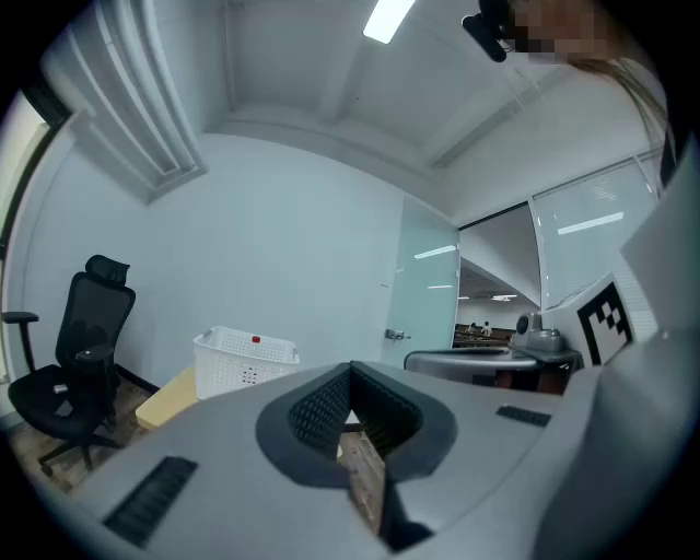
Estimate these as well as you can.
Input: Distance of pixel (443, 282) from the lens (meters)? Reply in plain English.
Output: The depth is 1.70 m.
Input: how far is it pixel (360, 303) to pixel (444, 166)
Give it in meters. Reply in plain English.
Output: They're about 2.72 m apart.
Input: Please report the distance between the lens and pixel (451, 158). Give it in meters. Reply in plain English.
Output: Approximately 2.05 m.
